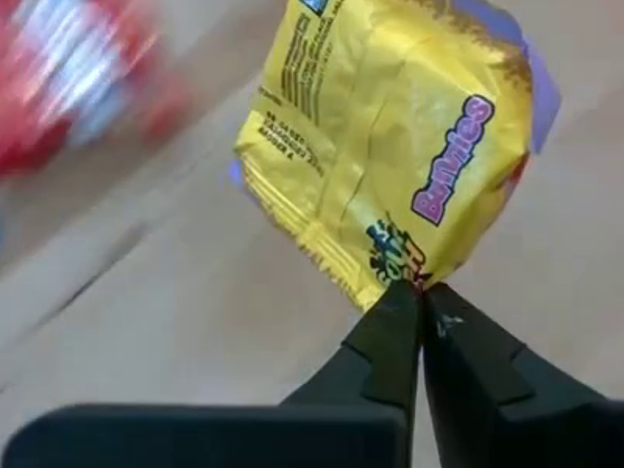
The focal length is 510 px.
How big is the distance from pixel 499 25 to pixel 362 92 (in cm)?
3.0

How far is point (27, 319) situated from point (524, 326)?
0.18 metres

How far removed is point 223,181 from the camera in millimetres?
186

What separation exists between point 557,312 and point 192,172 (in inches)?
5.72

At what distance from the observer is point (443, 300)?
9.0 cm

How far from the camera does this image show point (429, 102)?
0.306ft

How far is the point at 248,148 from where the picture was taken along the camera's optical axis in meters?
0.13

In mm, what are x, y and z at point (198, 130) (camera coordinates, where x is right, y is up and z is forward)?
(-40, 37, 186)

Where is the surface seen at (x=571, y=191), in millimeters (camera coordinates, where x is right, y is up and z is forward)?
(101, 17, 185)

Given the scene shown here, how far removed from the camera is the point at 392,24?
0.10 meters

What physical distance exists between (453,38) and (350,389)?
0.225 ft

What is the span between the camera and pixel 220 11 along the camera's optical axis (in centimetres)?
18.7

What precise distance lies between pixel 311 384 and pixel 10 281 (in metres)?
0.16

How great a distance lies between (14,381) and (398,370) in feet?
0.54

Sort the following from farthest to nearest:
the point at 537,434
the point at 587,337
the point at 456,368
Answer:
the point at 587,337, the point at 456,368, the point at 537,434

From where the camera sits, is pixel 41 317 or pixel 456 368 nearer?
pixel 456 368

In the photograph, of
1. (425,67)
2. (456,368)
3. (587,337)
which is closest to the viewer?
(456,368)

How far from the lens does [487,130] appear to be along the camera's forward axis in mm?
87

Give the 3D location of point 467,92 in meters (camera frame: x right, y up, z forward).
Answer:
(0.028, 0.026, 0.089)

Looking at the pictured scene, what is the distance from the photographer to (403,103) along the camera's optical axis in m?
0.10

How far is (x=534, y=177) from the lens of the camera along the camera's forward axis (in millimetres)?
185

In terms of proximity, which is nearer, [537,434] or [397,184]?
[537,434]
